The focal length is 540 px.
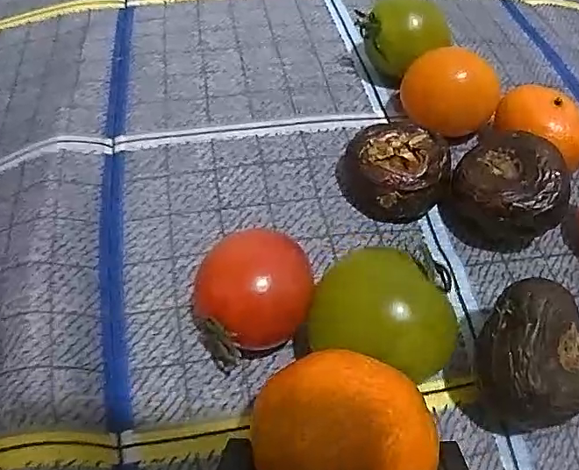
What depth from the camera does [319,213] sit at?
0.576ft

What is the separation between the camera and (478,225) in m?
0.165

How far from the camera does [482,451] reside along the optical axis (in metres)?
0.130

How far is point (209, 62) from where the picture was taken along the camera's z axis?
0.223 m

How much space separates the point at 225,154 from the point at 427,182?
0.071 meters

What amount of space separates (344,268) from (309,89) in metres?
0.108

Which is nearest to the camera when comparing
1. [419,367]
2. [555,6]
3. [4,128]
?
[419,367]

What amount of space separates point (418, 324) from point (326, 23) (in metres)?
0.176

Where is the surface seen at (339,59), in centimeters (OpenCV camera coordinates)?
(2.1, -7.8, 22.8)

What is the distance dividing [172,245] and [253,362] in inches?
1.83

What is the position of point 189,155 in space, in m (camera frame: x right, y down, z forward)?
(-0.035, -0.029, 0.188)

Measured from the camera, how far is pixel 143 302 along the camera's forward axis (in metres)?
0.153

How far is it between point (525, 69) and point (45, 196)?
0.218 metres

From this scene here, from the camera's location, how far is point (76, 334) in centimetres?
14.2

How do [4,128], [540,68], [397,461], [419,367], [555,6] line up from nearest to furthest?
[397,461] → [419,367] → [4,128] → [540,68] → [555,6]

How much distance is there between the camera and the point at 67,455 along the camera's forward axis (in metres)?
0.119

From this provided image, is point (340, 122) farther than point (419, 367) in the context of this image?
Yes

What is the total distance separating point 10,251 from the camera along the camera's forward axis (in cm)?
15.7

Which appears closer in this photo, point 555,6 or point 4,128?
point 4,128

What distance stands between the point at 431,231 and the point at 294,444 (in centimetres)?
10.0

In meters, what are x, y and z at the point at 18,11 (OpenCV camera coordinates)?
(-0.150, -0.128, 0.255)

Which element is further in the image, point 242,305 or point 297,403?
point 242,305

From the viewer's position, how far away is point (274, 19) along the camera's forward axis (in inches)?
9.67
